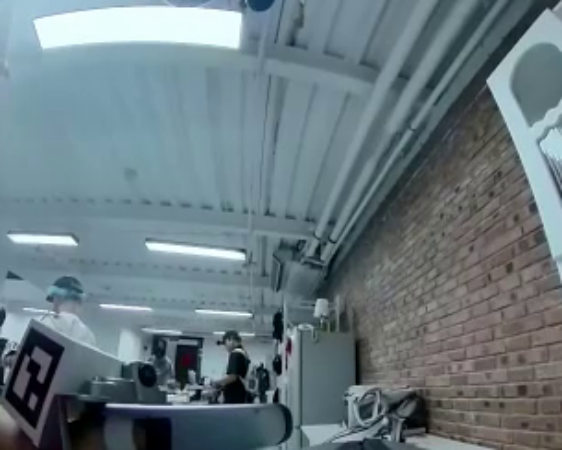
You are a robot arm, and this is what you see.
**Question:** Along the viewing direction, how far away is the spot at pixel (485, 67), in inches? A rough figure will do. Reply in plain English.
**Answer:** The depth of the spot at pixel (485, 67) is 48 inches.

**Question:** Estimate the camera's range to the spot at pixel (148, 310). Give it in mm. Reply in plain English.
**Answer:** From the viewpoint of this photo, the spot at pixel (148, 310) is 4942 millimetres away.

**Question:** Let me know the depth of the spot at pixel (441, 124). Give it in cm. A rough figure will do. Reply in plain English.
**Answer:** The range from the camera to the spot at pixel (441, 124) is 160 centimetres.

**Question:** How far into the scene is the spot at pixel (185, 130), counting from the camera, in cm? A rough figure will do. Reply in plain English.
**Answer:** The spot at pixel (185, 130) lies at roughly 251 centimetres from the camera.

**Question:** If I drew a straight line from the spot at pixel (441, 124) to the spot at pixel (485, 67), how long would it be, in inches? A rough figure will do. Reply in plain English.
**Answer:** Straight-line distance, the spot at pixel (441, 124) to the spot at pixel (485, 67): 18 inches.

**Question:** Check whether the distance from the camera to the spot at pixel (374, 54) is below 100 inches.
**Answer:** Yes.

